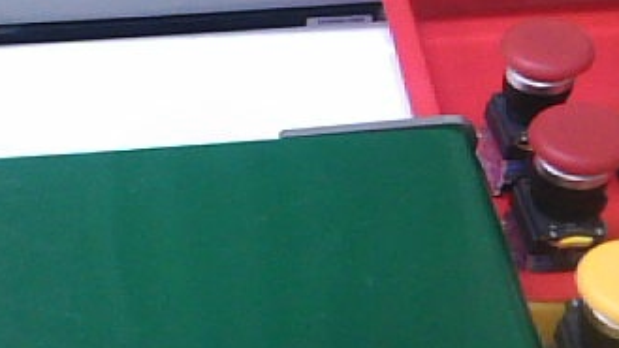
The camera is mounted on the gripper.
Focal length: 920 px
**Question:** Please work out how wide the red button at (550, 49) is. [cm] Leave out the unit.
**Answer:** 3.6

